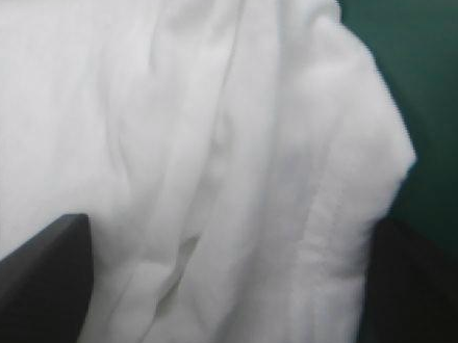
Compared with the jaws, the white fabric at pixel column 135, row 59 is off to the left.
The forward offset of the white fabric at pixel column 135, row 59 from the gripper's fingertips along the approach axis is 0.035 m.
